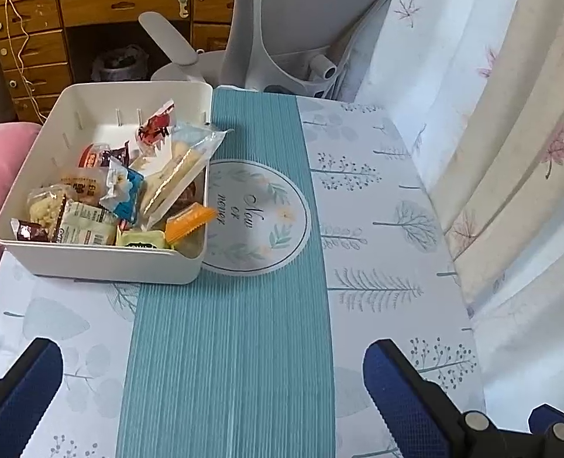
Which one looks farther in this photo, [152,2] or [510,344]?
[152,2]

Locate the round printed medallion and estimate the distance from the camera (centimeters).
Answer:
[258, 219], 49.6 centimeters

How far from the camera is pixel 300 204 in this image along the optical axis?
1.728ft

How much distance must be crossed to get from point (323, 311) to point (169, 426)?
224 mm

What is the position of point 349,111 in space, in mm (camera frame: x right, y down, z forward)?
(145, -238, 707)

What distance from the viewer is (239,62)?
2.388 feet

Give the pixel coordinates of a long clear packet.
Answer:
(174,175)

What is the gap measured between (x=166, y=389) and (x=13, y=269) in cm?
25.9

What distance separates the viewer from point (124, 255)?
340 mm

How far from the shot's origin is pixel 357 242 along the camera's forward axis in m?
0.51

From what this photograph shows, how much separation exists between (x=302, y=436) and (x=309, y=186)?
35.4 cm

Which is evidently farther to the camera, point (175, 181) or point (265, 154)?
point (265, 154)

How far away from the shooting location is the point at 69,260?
13.43 inches

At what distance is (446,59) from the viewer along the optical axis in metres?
0.53

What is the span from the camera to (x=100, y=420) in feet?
0.98

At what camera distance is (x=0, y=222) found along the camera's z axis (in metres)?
0.31

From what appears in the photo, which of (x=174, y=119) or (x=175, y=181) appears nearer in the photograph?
(x=175, y=181)

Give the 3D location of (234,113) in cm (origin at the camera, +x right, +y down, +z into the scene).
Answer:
(-8.0, -20.9, 62.8)

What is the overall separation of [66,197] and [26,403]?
335 millimetres
